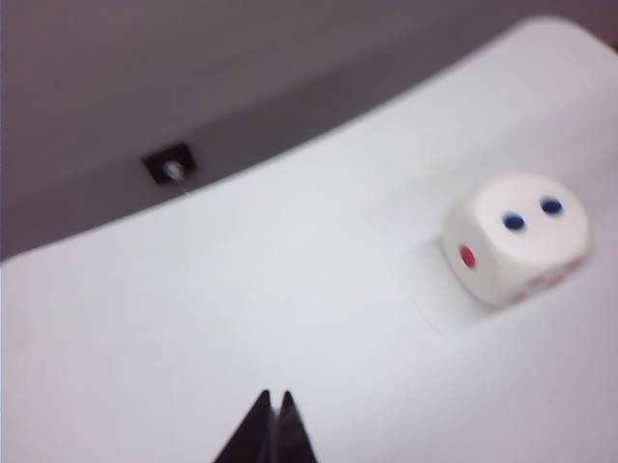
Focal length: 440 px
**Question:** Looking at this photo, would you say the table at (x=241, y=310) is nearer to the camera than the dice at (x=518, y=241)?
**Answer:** No.

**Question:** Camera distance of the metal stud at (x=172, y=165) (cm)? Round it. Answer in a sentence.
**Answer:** Along the camera's viewing axis, the metal stud at (x=172, y=165) is 87 cm out.

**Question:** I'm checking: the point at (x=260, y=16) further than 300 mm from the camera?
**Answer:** Yes.

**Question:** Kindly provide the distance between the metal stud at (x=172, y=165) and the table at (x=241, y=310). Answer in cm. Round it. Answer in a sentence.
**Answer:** Measured in 3D, the distance from the metal stud at (x=172, y=165) to the table at (x=241, y=310) is 58 cm.

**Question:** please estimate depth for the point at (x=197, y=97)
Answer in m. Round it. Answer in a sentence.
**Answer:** In this image, the depth of the point at (x=197, y=97) is roughly 0.78 m.

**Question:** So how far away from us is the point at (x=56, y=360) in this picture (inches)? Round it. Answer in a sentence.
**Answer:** Along the camera's viewing axis, the point at (x=56, y=360) is 14 in out.

